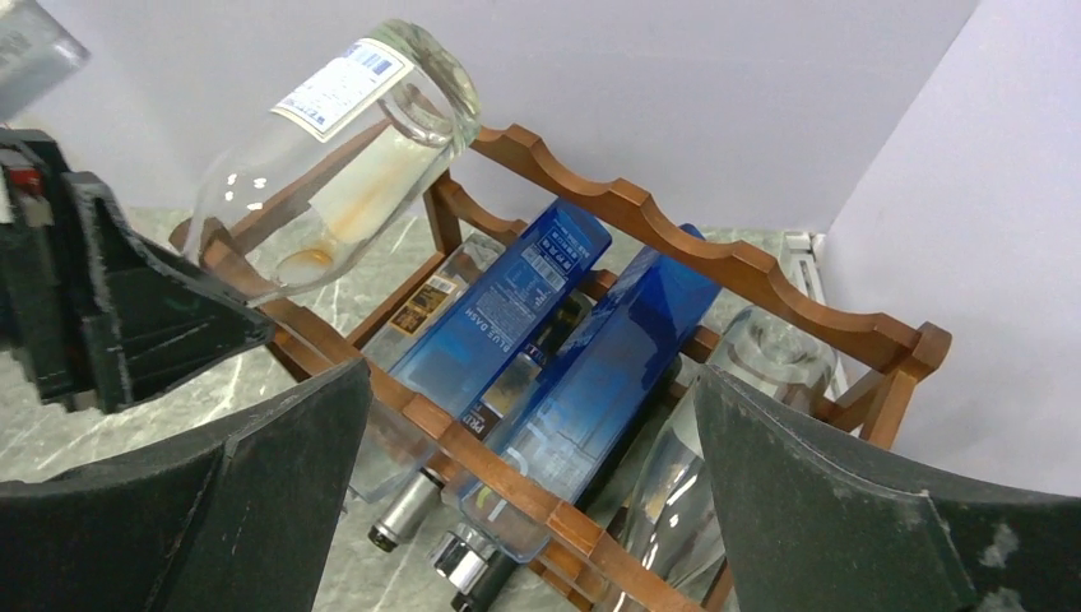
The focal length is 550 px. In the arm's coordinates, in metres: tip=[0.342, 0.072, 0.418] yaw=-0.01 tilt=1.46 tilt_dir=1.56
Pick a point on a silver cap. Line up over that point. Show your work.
Silver cap: pixel (455, 560)
Going straight down, the gripper lands at: (543, 512)
Offset right in the image ≈ -0.055 m
Offset up in the image ≈ -0.013 m
Image right, in the arm's axes = (cos(yaw), sin(yaw)) = (cos(-0.01), sin(-0.01)) = (1.000, -0.010)
Image up, in the arm's axes = (-sin(yaw), cos(yaw)) = (0.010, 1.000)
Move = offset right × image right + offset up × image up = -0.055 × (1.000, -0.010) + (-0.013) × (0.010, 1.000) = (-0.055, -0.012) m
Goal = tip + move = (0.342, 0.072) + (-0.055, -0.012) = (0.287, 0.060) m
Length of the move = √((-0.055)² + (-0.012)²) = 0.056 m
Lined up before moving (within 0.02 m)? 0.056 ≥ 0.02, so no
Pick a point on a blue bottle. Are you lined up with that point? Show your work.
Blue bottle: pixel (617, 353)
Going straight down, the gripper lands at: (543, 512)
Offset right in the image ≈ 0.049 m
Offset up in the image ≈ 0.120 m
Image right, in the arm's axes = (cos(yaw), sin(yaw)) = (cos(-0.01), sin(-0.01)) = (1.000, -0.010)
Image up, in the arm's axes = (-sin(yaw), cos(yaw)) = (0.010, 1.000)
Move = offset right × image right + offset up × image up = 0.049 × (1.000, -0.010) + 0.120 × (0.010, 1.000) = (0.050, 0.120) m
Goal = tip + move = (0.342, 0.072) + (0.050, 0.120) = (0.392, 0.192) m
Length of the move = √(0.050² + 0.120²) = 0.130 m
Lined up (within 0.02 m)? 0.130 ≥ 0.02, so no
